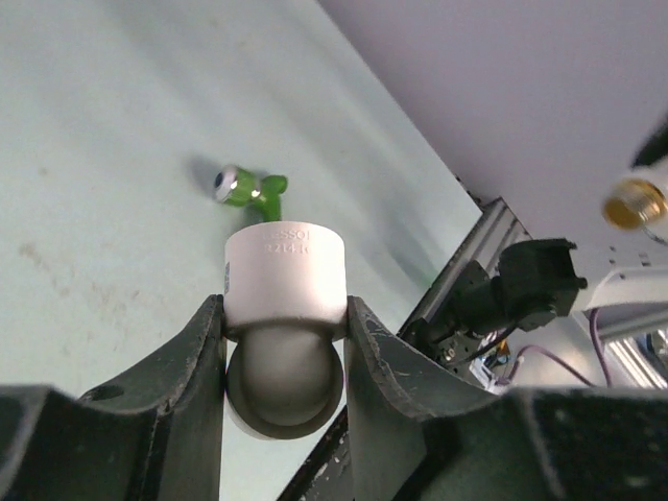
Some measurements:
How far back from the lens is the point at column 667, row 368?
94.8 centimeters.

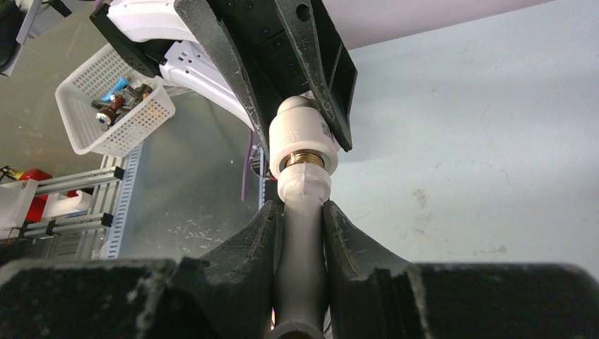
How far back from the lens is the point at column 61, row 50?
177.8 centimeters.

